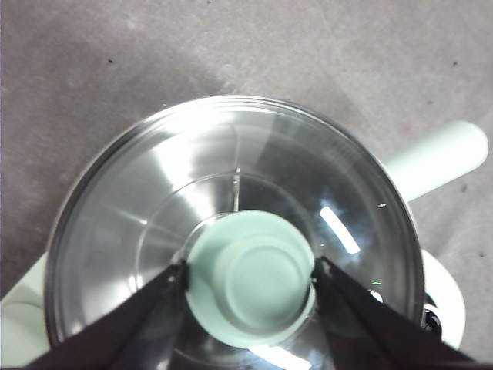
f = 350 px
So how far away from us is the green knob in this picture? Approximately 11 centimetres.
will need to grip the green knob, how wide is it Looks like 4 centimetres.
